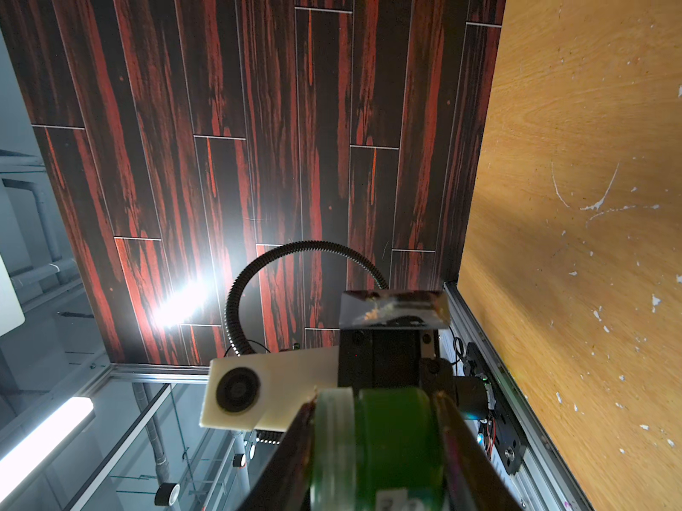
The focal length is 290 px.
- What's the distance from my viewpoint to the point at 515,165? Reply in plain English.
- 0.41 m, roughly.
- How far off is the point at 242,150 from whoever took this picture? Reply in plain English.
- Close to 0.67 m.
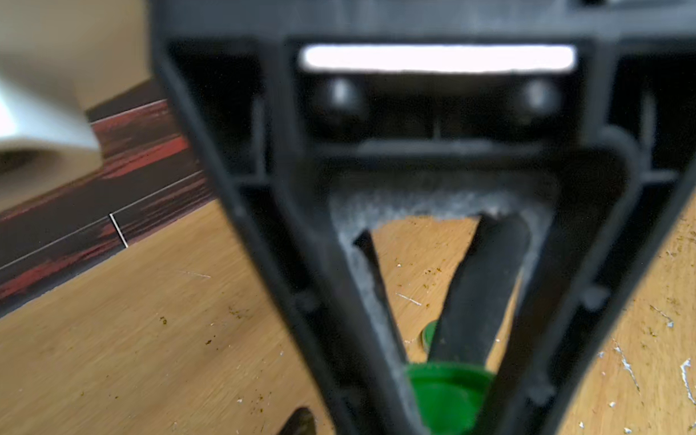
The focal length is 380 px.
- What's the distance from my viewpoint to the point at 319,413? Reply in plain English.
- 0.29 m, roughly.
- How far off is the point at 64,137 from whoever took this picture? Reply in plain English.
- Close to 0.08 m.
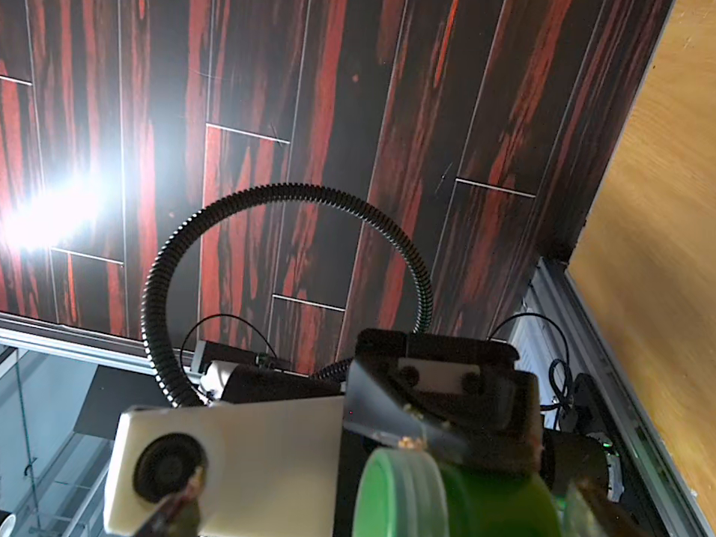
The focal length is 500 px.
- What's the distance from my viewpoint to the point at 326,132? Reply in plain English.
- 0.66 m, roughly.
- How far off is the point at 564,1 from whoever took this picture? Reply in plain English.
- Close to 0.56 m.
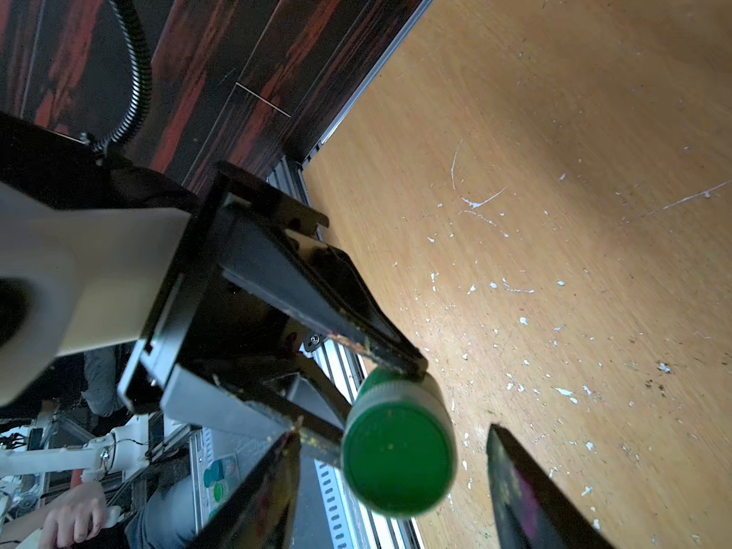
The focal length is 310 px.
- What's the distance from my viewpoint to the point at 329,180? Reply in plain English.
- 0.58 m, roughly.
- How far off is the point at 534,306 from whoever took this picture? Reply in plain English.
- Close to 0.32 m.
